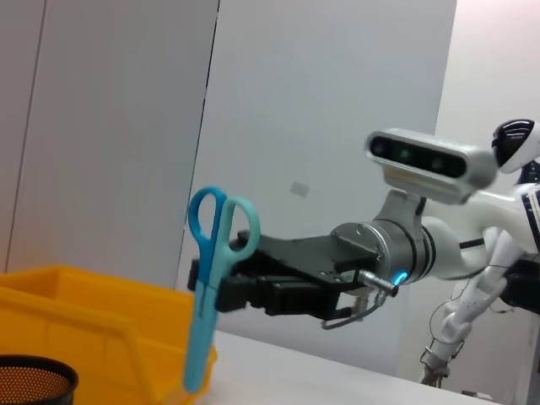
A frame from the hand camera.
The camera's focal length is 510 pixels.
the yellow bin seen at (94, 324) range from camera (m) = 0.452
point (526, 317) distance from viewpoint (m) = 2.441
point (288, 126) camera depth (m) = 0.889
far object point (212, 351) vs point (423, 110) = point (423, 110)
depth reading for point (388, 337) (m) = 0.833
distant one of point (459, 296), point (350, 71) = point (459, 296)
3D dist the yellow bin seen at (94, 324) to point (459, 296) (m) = 1.820
